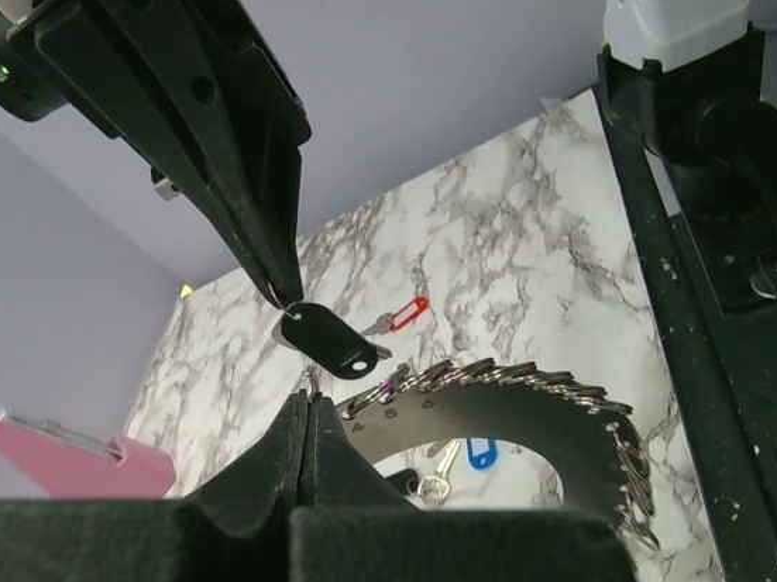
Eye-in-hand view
Which has fewer pixel columns between it and the image's left edge: the pink block at <72, 465> or the small black-tagged key at <313, 329>?
=> the pink block
If a sonar at the camera pinged, whose echo would come back first, the small black-tagged key at <313, 329> or the pink block at <72, 465>?
=> the small black-tagged key
If the small black-tagged key at <313, 329> tows the pink block at <72, 465> behind it, which way is the pair heading in the image, left or right?
=> right
